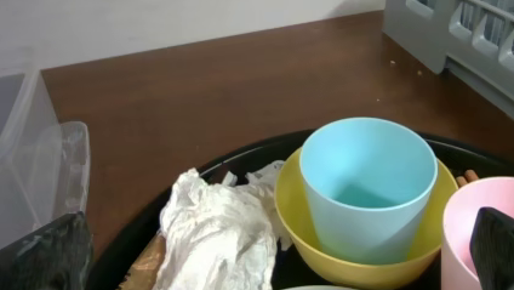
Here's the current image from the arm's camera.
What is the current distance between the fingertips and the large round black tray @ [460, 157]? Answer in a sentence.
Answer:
I'd put it at 28.0 cm.
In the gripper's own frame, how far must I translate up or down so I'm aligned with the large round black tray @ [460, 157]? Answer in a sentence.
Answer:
Move the gripper 12.2 cm down.
